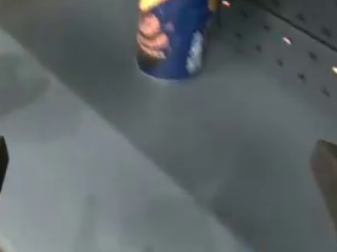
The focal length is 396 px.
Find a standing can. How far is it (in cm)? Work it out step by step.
Position in the image: (176, 6)
Endpoints: (139, 11), (212, 13)
Span in pixels = sqrt((212 - 139)^2 + (13 - 11)^2) = 73 px
Physical span: about 5.8 cm
Distance = focal length * physical span / span in pixels = 396 * 5.8 / 73 = 31.5 cm
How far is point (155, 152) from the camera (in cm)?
33.9
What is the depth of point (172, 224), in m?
0.30
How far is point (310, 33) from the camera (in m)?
0.32
